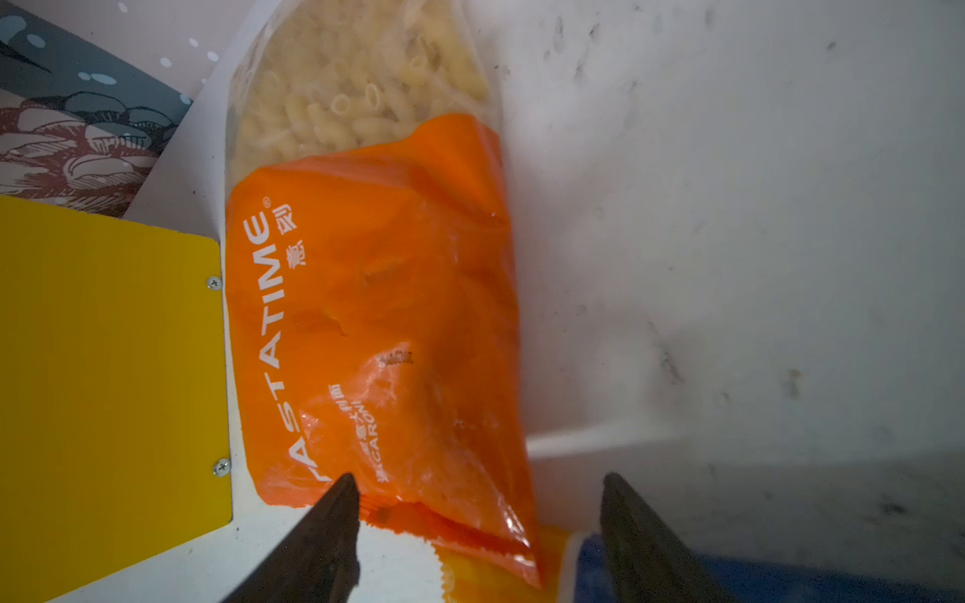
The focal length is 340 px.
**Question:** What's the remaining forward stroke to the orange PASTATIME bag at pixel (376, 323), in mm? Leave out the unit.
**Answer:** 45

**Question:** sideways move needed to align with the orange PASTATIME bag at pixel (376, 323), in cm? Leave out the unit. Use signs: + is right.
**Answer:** -3.7

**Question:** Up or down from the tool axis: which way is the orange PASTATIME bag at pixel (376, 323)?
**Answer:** up

